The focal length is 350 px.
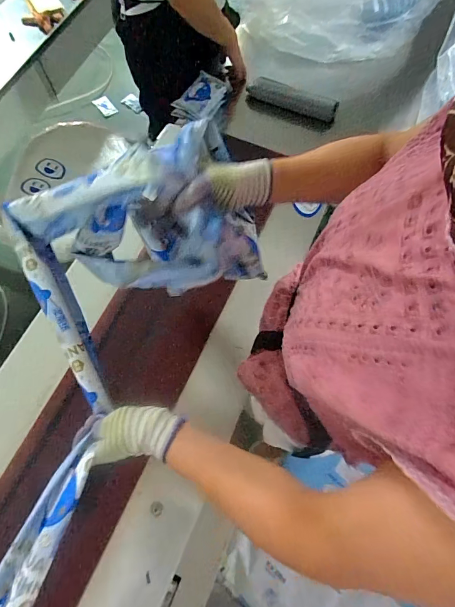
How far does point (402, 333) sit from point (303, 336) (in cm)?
10.0

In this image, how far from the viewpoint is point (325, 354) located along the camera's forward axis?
29.5 cm

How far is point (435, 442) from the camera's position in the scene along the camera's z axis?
197mm

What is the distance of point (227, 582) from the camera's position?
2.314 ft

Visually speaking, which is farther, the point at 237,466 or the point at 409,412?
the point at 237,466

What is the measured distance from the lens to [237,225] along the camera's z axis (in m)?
0.559

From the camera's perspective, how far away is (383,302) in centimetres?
25.6

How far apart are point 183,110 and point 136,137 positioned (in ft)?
3.896

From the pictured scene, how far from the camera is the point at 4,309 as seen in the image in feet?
4.980

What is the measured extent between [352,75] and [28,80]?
960 millimetres

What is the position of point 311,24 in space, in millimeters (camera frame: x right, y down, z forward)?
(233, -775, 909)

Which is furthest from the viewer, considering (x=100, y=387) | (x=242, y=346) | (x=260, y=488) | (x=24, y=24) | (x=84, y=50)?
(x=84, y=50)

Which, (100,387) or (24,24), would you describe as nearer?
(100,387)

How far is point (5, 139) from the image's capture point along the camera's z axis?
3.070 ft

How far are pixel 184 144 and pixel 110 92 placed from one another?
182.9cm

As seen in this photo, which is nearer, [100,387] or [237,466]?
[237,466]

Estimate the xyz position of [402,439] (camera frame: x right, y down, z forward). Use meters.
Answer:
(0.098, 0.075, 0.207)

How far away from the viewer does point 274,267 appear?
2.168 feet

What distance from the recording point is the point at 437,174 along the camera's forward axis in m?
0.243

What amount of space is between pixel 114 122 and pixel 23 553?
1.902 meters

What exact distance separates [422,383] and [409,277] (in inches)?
2.64

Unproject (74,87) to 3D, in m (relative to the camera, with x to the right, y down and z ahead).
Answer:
(-0.785, -1.108, 1.652)

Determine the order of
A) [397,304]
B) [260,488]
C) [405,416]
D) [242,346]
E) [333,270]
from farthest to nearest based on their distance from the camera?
[242,346]
[260,488]
[333,270]
[397,304]
[405,416]
